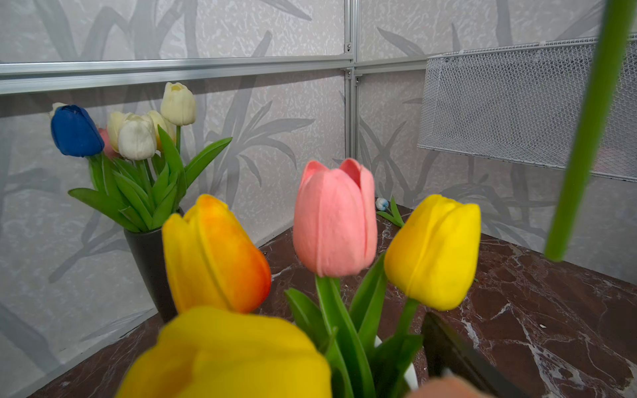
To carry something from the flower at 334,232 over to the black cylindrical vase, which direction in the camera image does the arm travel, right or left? left
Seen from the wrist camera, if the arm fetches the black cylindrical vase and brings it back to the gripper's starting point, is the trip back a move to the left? no
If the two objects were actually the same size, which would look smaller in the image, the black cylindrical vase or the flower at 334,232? the black cylindrical vase
